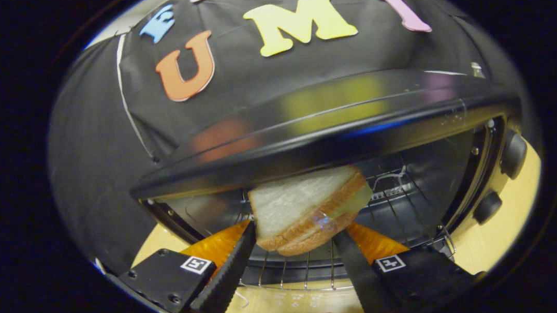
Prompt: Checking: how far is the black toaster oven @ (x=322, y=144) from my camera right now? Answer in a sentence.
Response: I'd say 5.9 cm.

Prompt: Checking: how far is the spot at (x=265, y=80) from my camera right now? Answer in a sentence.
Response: I'd say 49.7 cm.

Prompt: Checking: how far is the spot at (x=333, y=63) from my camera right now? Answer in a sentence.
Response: I'd say 43.0 cm.

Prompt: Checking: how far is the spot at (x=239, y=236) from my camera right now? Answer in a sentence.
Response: I'd say 11.8 cm.

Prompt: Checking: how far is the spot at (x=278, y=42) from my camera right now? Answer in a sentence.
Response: I'd say 43.3 cm.

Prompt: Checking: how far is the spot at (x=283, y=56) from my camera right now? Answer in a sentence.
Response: I'd say 45.1 cm.

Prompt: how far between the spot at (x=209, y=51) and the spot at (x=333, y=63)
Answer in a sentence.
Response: My estimate is 44.9 cm.

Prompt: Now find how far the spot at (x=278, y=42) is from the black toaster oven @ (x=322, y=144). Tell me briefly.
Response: 56.3 cm or so.

